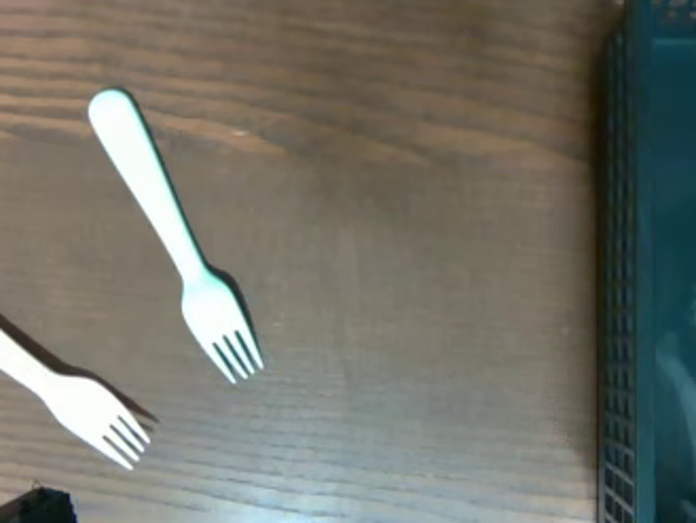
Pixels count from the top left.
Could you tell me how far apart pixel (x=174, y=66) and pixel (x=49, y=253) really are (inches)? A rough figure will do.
4 in

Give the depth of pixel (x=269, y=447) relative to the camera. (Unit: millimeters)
343 mm

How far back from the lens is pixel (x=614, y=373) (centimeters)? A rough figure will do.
31 cm

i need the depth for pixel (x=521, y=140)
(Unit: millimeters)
354 mm

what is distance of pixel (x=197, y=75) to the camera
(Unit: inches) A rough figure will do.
14 in

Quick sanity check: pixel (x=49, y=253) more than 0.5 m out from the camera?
No

